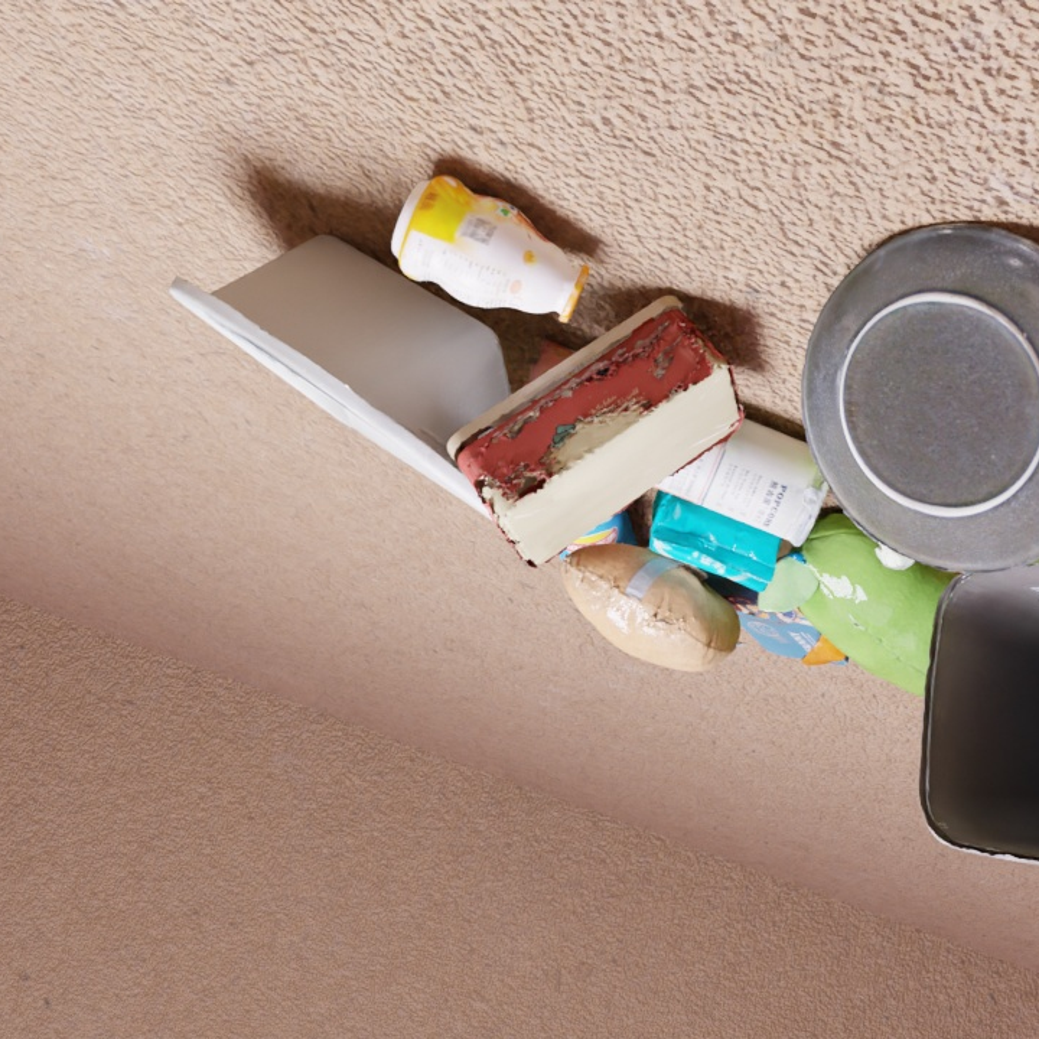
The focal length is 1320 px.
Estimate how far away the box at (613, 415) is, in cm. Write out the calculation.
Edges: (486, 509), (718, 351)
True size across the line of sight: about 16.9 cm
Size in pixels = sqrt((718 - 486)^2 + (509 - 351)^2) = 281 px
Distance from the camera = focal length * true size / size in pixels = 1320 * 16.9 / 281 = 79.4 cm
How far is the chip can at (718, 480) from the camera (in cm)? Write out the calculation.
Edges: (529, 372), (826, 498)
True size across the line of sight: about 22.0 cm
Size in pixels = sqrt((826 - 529)^2 + (498 - 372)^2) = 323 px
Distance from the camera = focal length * true size / size in pixels = 1320 * 22.0 / 323 = 89.9 cm
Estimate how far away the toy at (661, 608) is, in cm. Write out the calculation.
Edges: (560, 567), (735, 646)
True size across the line of sight: about 15.2 cm
Size in pixels = sqrt((735 - 560)^2 + (646 - 567)^2) = 192 px
Distance from the camera = focal length * true size / size in pixels = 1320 * 15.2 / 192 = 104.5 cm
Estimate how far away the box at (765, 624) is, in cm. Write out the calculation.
Edges: (706, 577), (847, 659)
True size across the line of sight: about 14.0 cm
Size in pixels = sqrt((847 - 706)^2 + (659 - 577)^2) = 163 px
Distance from the camera = focal length * true size / size in pixels = 1320 * 14.0 / 163 = 113.4 cm
